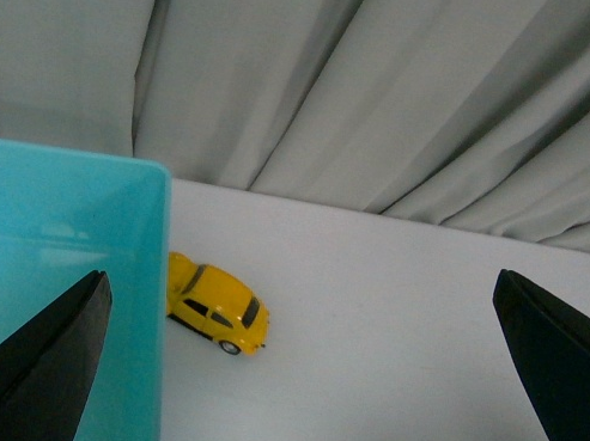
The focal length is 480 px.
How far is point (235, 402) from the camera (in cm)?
34.3
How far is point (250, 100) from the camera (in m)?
0.39
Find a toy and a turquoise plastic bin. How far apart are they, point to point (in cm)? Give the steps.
Toy: pixel (208, 299), depth ≈ 34.2 cm
Turquoise plastic bin: pixel (38, 230), depth ≈ 36.0 cm
Offset in the image plane ≈ 13.9 cm
Depth offset = 36.0 - 34.2 = 1.8 cm
Total distance = sqrt(offset in the image plane^2 + depth offset^2) = sqrt(13.9^2 + 1.8^2) = 14.0 cm
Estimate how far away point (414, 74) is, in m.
0.36
